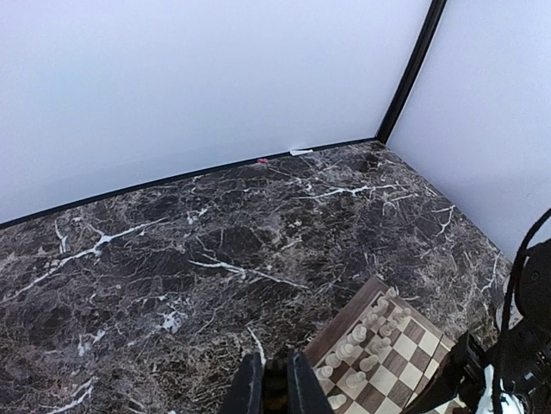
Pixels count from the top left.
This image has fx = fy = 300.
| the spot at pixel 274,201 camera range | 524 mm |
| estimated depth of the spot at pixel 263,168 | 589 mm |
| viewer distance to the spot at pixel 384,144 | 876 mm |
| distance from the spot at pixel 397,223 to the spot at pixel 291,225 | 228 mm |
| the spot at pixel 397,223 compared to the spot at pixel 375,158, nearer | The spot at pixel 397,223 |
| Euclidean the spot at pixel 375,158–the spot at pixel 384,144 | 185 mm |
